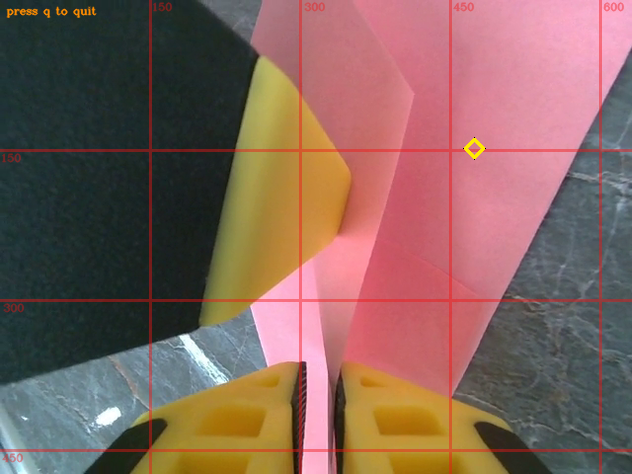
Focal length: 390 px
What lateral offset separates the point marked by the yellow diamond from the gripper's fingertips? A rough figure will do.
3 centimeters to the right
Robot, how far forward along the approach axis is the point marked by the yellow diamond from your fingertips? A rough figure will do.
2 centimeters
